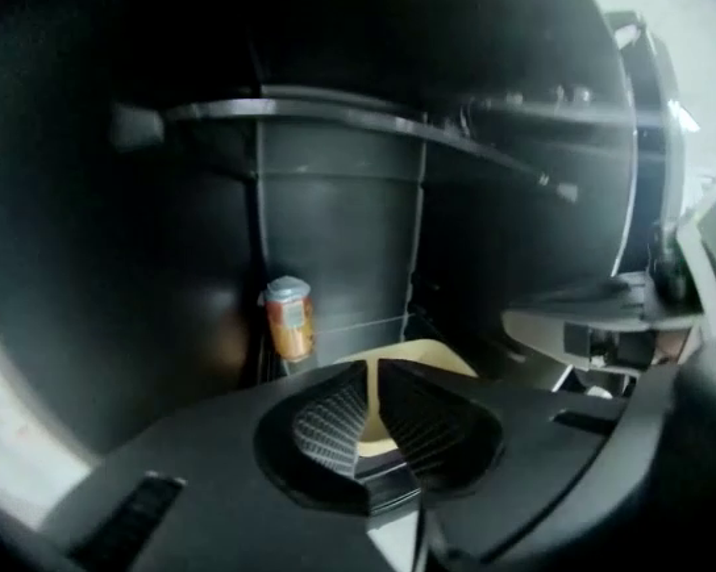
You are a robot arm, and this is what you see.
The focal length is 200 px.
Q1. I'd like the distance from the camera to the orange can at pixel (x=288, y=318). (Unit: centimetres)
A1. That's 25 centimetres.

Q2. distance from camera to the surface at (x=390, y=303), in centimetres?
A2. Approximately 42 centimetres.

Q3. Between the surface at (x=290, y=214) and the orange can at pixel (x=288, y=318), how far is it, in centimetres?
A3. About 16 centimetres.

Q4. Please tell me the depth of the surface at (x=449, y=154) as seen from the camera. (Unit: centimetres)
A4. The depth is 26 centimetres.

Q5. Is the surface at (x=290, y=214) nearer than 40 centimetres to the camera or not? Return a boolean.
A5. True

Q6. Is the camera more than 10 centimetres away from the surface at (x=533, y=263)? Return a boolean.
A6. True

